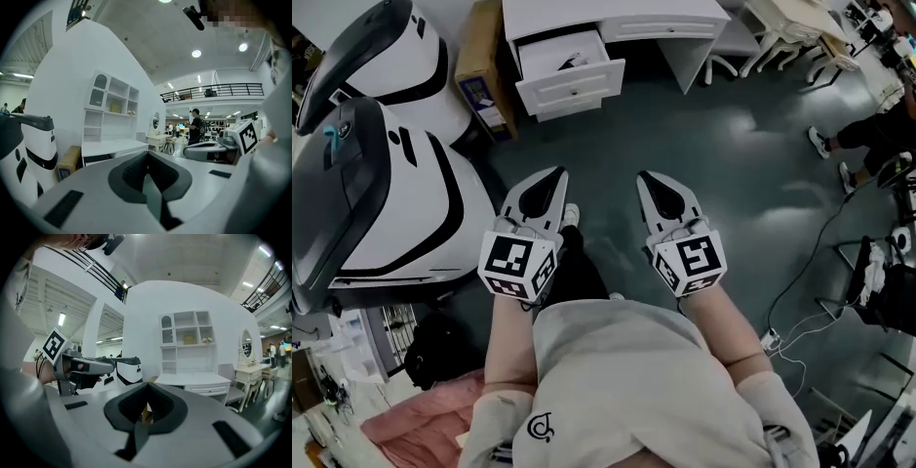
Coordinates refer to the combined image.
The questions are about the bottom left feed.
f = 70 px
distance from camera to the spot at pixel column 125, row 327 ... 1931 mm
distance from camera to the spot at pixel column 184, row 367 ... 1222 mm
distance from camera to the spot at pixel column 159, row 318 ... 1244 mm
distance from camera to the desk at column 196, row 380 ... 746 mm
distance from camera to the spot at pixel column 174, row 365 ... 1302 mm
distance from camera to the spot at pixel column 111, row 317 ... 2382 mm
